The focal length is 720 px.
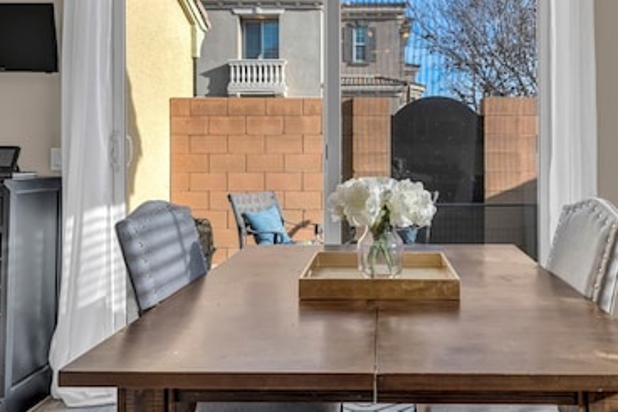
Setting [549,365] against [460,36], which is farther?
[460,36]

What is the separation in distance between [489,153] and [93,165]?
191 cm

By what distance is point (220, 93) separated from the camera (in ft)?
13.7

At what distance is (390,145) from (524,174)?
0.70m

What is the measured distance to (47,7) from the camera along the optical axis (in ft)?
11.6

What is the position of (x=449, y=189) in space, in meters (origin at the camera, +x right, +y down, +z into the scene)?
(0.71, -0.08, 3.59)

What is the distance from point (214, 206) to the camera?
4.17 m

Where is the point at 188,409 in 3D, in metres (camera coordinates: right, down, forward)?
(-0.23, 0.40, 1.48)

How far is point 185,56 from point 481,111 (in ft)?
5.55

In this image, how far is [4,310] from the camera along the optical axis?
10.2 feet

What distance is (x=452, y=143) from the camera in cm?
357

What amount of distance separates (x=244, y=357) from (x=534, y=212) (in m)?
2.51

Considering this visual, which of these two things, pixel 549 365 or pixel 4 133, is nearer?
pixel 549 365

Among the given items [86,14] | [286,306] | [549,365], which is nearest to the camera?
[549,365]

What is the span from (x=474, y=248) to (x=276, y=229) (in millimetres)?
1532

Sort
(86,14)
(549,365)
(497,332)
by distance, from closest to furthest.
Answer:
1. (549,365)
2. (497,332)
3. (86,14)

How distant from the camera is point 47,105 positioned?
364 cm

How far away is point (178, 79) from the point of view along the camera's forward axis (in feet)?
13.4

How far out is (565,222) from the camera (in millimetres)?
2335

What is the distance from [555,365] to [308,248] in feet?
5.20

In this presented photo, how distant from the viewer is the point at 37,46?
355 cm

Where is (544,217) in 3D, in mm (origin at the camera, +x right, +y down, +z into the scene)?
(1179, 61, 3499)

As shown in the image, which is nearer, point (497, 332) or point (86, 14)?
point (497, 332)
